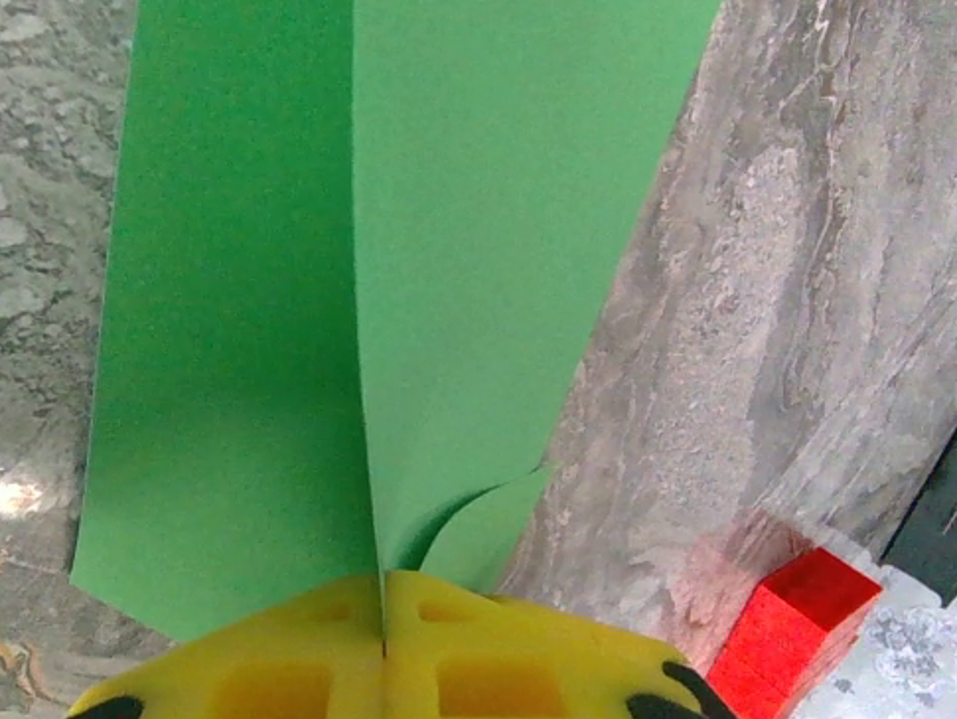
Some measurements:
<question>What planar move lines the claw up with the red block located at (x=800, y=621), no forward motion? A rough figure will do. Don't use digits.</question>
<answer>right by eighteen centimetres; down by eighteen centimetres</answer>
<question>Determine, in the wrist camera frame, whether the TCP must shift up or down to point straight at the green paper sheet located at (x=413, y=66).</question>
<answer>up</answer>
<question>What forward advance puts the fingertips level with the green paper sheet located at (x=413, y=66)? A rough figure will do. Don't use digits.</question>
<answer>three centimetres</answer>
